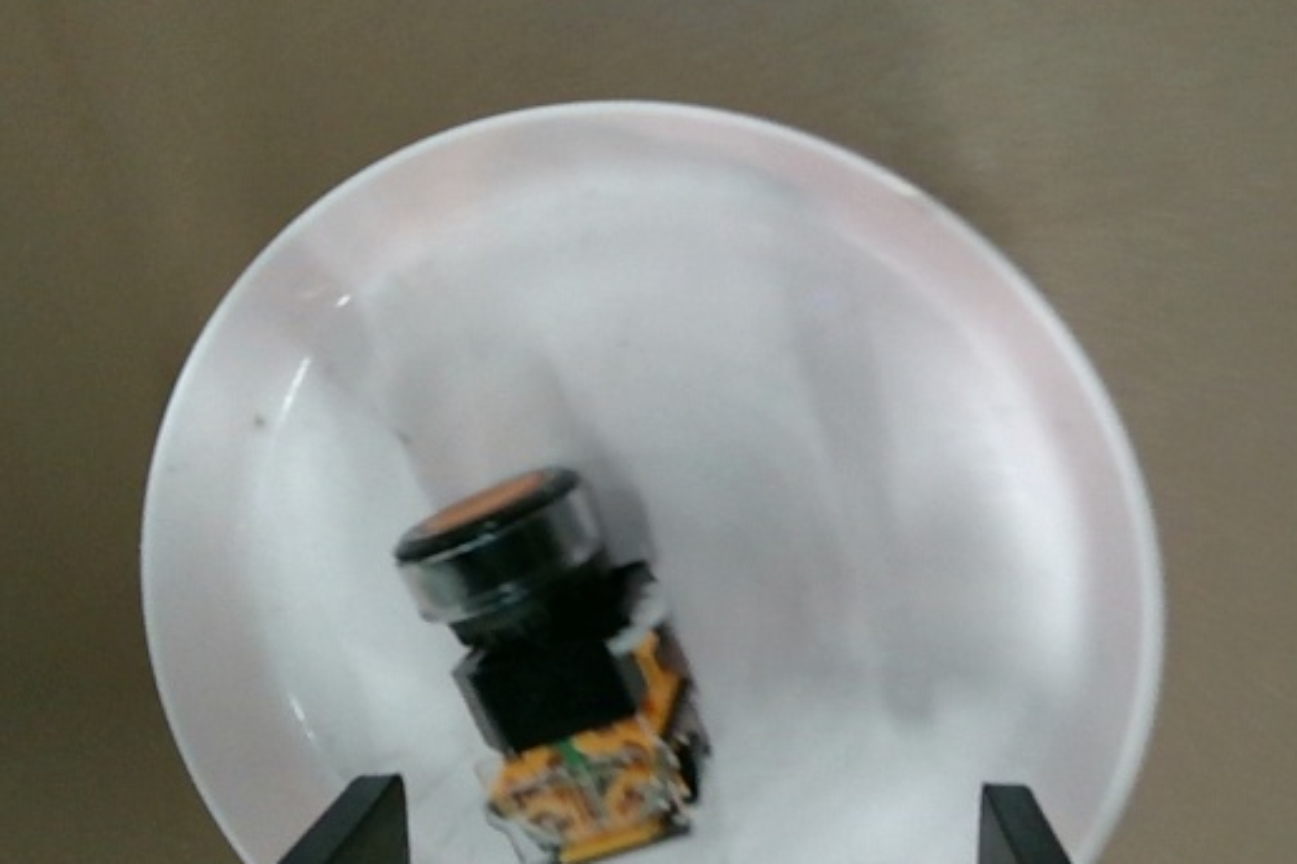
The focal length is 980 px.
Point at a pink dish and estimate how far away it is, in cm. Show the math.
Pixel: (1013, 474)
Edge pixels: (144, 576), (1159, 576)
Span in pixels = 1159 - 144 = 1015 px
Real span ~ 18.4 cm
Distance = focal length * real span / span in pixels = 980 * 18.4 / 1015 = 17.8 cm
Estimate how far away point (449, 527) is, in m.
0.161
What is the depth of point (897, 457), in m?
0.179
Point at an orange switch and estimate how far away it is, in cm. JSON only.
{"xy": [547, 661], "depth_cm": 16.4}
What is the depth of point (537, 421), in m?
0.184
